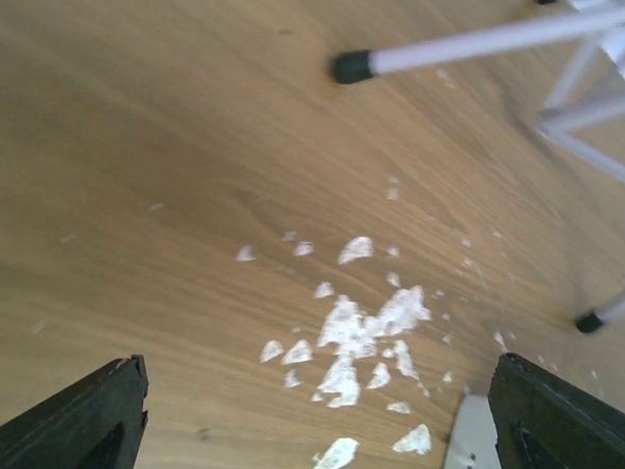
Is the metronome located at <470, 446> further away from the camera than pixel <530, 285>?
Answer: no
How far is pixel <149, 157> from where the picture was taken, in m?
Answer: ~0.192 meters
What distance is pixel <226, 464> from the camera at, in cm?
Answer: ~19.4 centimeters
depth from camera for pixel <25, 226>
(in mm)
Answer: ~162 millimeters
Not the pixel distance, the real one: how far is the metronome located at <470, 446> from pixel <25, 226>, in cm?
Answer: ~28.2 centimeters
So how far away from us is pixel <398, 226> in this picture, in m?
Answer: ~0.280 meters
